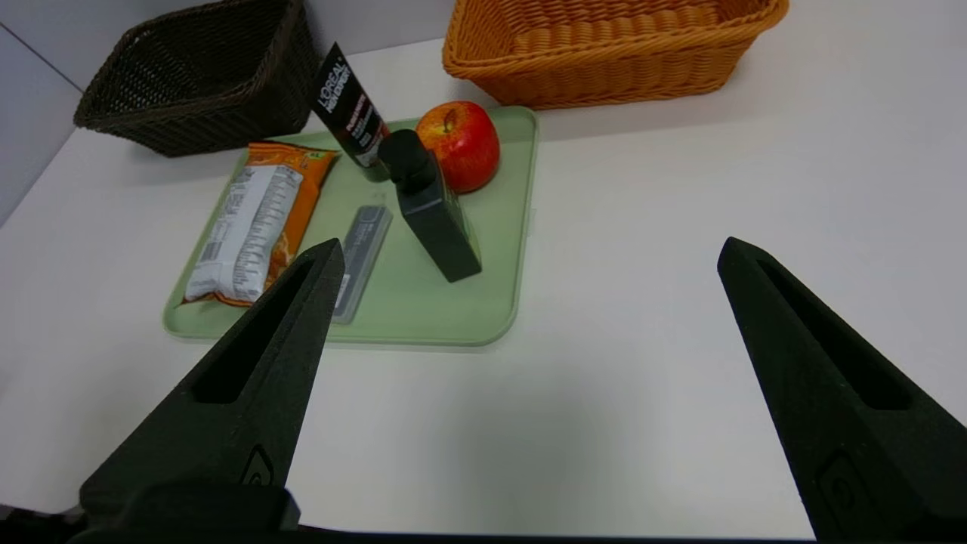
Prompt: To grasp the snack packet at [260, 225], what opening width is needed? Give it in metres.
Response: About 0.081 metres

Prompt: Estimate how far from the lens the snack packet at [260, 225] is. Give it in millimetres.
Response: About 472 millimetres

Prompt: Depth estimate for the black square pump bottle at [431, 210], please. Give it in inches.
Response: About 13.8 inches

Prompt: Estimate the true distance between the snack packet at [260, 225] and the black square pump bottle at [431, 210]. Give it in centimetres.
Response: About 21.7 centimetres

